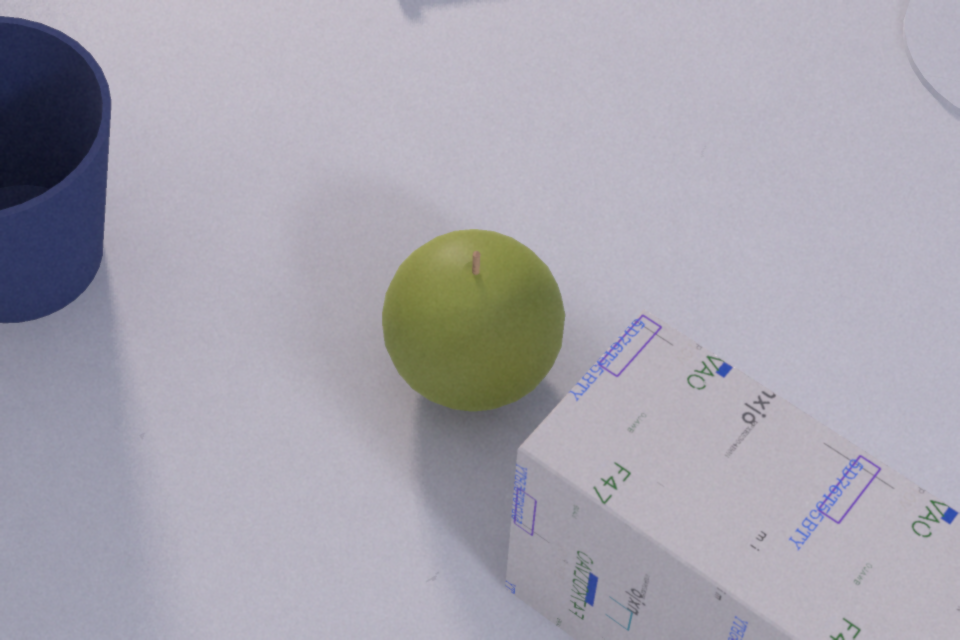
pixel (473, 253) vs pixel (668, 521) nearer:
Pixel (668, 521)
pixel (948, 495) camera range:
657 millimetres
estimated depth of pixel (438, 286):
631 millimetres
estimated depth of pixel (739, 266):
709 millimetres
direct distance pixel (473, 253)–pixel (438, 286):
17 millimetres
pixel (484, 423) z distance from camera:
668 millimetres
pixel (288, 341) camera distance:
685 millimetres
3D distance between pixel (948, 495) and pixel (668, 521):
159 millimetres
